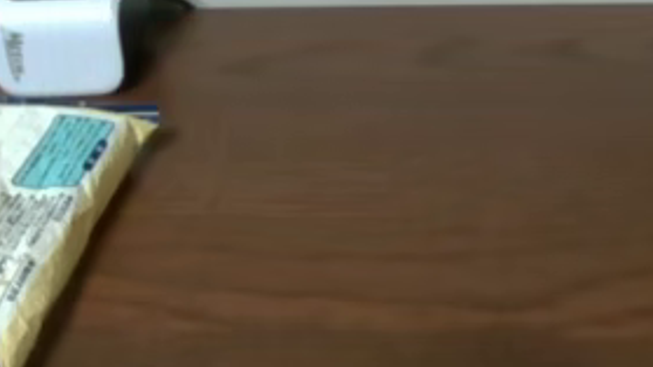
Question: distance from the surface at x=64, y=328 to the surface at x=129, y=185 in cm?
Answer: 10.4 centimeters

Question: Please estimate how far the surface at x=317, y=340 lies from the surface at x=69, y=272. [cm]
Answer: 11.9 centimeters

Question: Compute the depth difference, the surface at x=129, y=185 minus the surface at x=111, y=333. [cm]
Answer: 8.9 centimeters

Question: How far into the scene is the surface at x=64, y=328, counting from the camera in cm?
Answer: 34.2 centimeters

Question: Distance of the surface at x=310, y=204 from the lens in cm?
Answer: 39.9 centimeters

